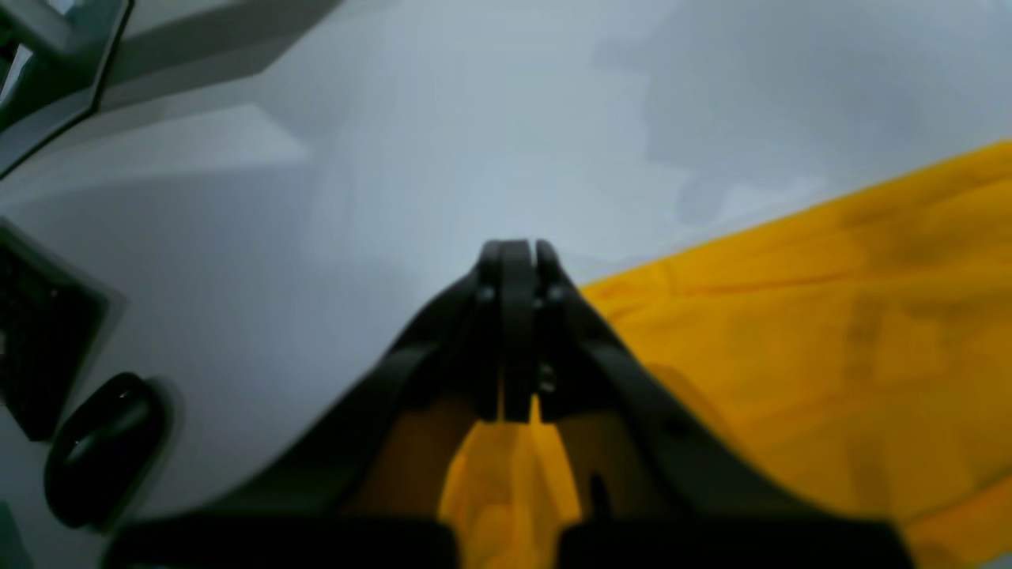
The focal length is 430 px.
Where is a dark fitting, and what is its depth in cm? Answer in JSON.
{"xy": [103, 450], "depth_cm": 28.0}
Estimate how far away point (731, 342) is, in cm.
18.6
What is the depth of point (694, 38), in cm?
22.7
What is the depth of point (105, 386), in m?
0.294
